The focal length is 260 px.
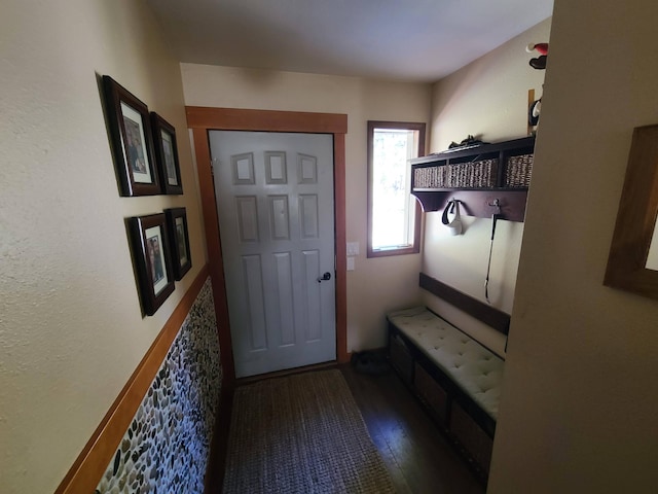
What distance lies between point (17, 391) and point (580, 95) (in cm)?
124

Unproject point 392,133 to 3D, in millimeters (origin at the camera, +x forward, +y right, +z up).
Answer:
(2158, 532, 956)

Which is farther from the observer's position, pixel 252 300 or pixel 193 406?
pixel 252 300

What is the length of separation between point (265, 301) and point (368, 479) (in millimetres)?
1306

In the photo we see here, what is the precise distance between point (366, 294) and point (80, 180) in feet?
6.64

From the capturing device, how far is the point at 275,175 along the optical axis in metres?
1.91

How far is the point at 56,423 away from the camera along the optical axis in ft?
1.59

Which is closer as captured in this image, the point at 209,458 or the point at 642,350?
the point at 642,350

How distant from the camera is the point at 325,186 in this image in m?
2.01

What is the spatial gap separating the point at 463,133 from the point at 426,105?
1.58 ft

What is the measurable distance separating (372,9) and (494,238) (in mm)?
1407

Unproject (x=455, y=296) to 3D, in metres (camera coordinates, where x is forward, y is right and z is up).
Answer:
(2.00, 0.99, -0.39)

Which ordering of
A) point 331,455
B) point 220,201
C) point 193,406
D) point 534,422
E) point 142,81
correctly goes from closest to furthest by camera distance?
point 534,422, point 142,81, point 193,406, point 331,455, point 220,201

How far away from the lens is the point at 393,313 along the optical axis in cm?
234

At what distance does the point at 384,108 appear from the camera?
6.68 ft

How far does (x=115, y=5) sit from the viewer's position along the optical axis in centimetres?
86

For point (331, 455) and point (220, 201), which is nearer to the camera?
point (331, 455)

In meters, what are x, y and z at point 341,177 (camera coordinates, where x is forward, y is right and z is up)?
(2.01, 0.10, 0.54)

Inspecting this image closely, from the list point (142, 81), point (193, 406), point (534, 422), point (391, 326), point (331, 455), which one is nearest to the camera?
point (534, 422)

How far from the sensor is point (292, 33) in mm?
1370

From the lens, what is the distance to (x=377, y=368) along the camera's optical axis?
2205 millimetres

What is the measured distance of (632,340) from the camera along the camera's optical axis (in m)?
0.53

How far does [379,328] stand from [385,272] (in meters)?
0.55
